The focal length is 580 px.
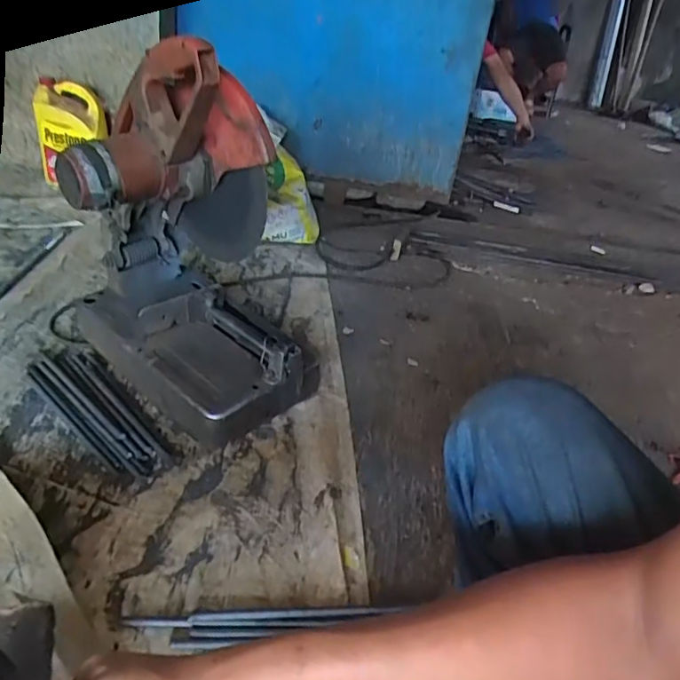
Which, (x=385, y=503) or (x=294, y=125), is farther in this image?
(x=294, y=125)

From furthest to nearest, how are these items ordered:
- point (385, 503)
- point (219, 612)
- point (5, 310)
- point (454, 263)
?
point (454, 263), point (5, 310), point (385, 503), point (219, 612)

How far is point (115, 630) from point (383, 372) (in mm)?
678

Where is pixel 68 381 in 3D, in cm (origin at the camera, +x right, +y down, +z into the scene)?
(-49.1, 7.5, 104.1)

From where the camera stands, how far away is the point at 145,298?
119.8 cm

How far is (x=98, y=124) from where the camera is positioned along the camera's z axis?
1.687 metres

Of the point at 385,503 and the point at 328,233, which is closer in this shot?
the point at 385,503

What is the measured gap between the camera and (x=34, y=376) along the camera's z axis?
1.042 m

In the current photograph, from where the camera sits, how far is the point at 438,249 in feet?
5.613

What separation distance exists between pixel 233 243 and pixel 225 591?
64.3 centimetres

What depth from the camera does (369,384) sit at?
115.1 cm

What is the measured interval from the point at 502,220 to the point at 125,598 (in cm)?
175.6

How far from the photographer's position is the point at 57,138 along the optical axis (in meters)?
1.697

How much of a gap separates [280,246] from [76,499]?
951 millimetres

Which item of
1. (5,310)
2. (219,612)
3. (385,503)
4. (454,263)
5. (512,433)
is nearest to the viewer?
(512,433)

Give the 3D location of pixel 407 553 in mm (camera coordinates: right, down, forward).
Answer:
(95, 304, 819)

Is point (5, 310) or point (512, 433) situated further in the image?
point (5, 310)

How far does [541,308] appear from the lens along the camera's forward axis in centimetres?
142.3

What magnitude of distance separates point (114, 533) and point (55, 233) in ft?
3.229

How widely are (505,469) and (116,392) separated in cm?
79.1

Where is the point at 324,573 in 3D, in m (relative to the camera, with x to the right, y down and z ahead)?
(-0.021, 0.314, 0.771)

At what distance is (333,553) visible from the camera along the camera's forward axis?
79.7cm

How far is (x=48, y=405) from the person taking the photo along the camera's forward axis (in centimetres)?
99.0
